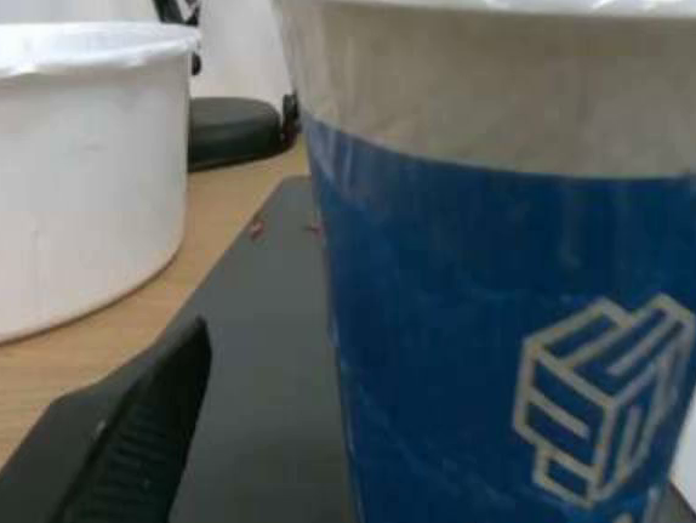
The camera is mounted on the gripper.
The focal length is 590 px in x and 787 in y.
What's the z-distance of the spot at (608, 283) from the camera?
About 7.0 cm.
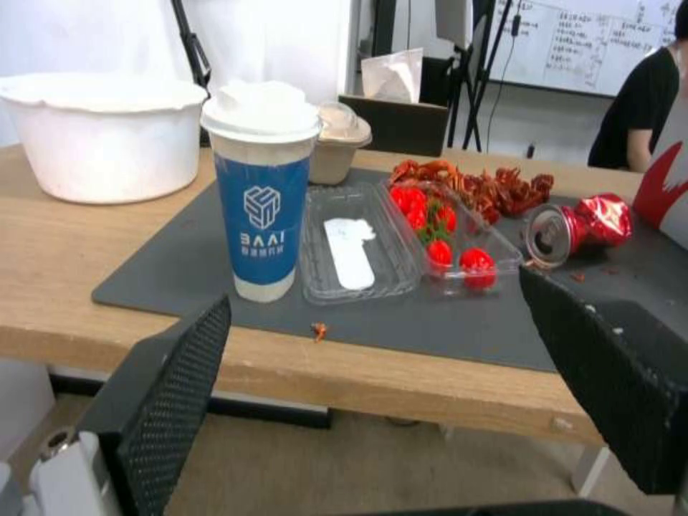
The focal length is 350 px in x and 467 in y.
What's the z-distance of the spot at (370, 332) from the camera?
About 28.3 cm.
